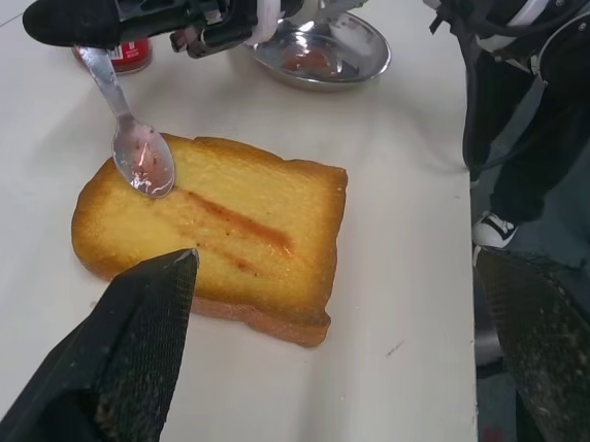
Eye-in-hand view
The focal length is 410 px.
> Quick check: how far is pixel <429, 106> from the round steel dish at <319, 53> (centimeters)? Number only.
11
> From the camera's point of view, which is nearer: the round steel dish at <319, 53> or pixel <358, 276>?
pixel <358, 276>
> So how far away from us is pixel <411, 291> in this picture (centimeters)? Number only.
23
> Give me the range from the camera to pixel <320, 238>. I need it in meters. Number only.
0.21
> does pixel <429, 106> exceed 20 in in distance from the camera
No
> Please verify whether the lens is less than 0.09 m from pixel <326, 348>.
No
